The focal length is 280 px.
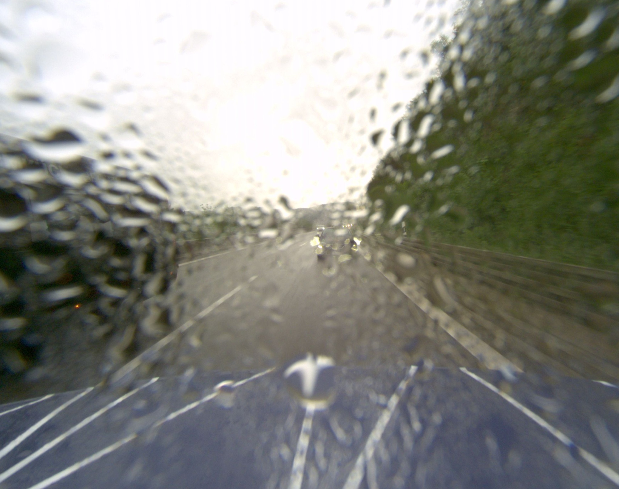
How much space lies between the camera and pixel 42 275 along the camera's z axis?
3.16m

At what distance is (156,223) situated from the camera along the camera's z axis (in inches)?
209

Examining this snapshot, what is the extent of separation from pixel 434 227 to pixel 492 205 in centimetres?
202

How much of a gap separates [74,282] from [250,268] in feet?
24.8

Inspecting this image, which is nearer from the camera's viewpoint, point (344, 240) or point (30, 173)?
point (30, 173)

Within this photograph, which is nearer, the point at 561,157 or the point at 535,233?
the point at 535,233

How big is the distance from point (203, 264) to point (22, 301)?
10099mm

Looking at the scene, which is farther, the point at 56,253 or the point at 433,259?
the point at 433,259

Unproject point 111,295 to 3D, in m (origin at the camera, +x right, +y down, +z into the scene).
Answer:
(-2.82, 0.72, 4.15)

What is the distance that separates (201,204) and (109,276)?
46.9m

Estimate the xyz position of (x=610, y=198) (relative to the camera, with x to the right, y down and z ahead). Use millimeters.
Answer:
(5373, -812, 4617)

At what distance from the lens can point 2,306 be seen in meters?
2.82

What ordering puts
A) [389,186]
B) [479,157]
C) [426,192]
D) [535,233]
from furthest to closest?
[389,186]
[426,192]
[479,157]
[535,233]

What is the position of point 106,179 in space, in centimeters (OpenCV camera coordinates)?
(-298, -97, 418)

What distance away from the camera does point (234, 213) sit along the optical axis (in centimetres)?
4022

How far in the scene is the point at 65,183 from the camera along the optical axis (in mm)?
3549

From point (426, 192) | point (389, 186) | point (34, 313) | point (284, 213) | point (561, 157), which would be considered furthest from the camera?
point (284, 213)

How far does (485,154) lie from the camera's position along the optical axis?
38.3 ft

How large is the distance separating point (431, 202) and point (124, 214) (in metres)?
13.9

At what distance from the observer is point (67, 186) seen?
144 inches

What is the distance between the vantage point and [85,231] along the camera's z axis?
3.78m

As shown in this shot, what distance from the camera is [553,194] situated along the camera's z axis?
6465mm

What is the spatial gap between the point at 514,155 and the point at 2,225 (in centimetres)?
1516
